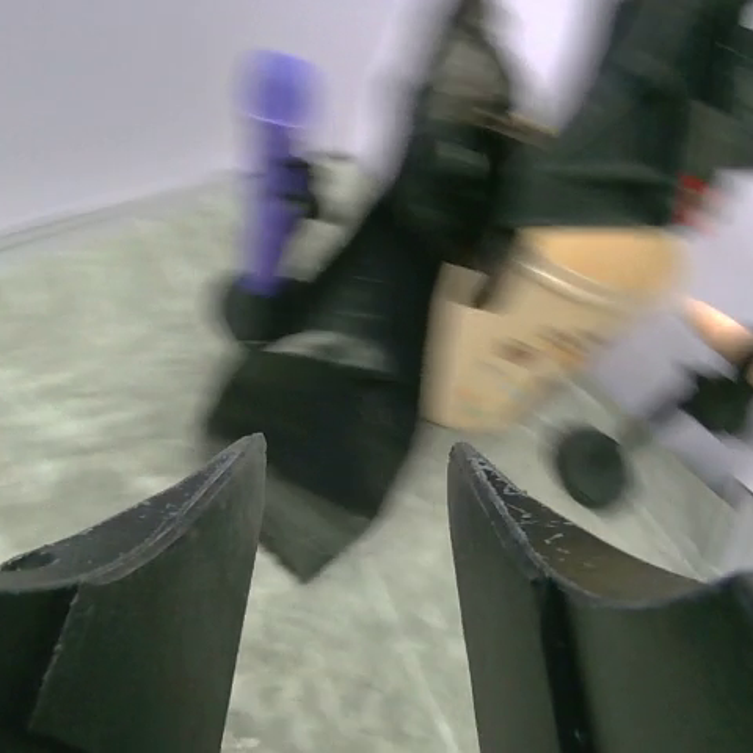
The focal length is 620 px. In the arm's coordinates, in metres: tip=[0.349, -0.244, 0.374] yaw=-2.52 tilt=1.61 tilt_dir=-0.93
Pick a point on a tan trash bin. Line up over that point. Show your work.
Tan trash bin: at (576, 286)
Spot straight below the gripper: (169, 743)
Gap right in the picture ≈ 0.208 m
Gap up in the picture ≈ 0.285 m
Picture right, in the arm's axes = (cos(yaw), sin(yaw)) = (cos(-2.52), sin(-2.52)) = (-0.813, -0.582)
Picture up, in the arm's axes = (-sin(yaw), cos(yaw)) = (0.582, -0.813)
Move = gap right × picture right + gap up × picture up = 0.208 × (-0.813, -0.582) + 0.285 × (0.582, -0.813) = (-0.003, -0.353) m
Target = tip + move = (0.349, -0.244) + (-0.003, -0.353) = (0.346, -0.597) m
Length of the move = √((-0.003)² + (-0.353)²) = 0.353 m
Lined up already (within 0.02 m)? 0.353 ≥ 0.02, so no
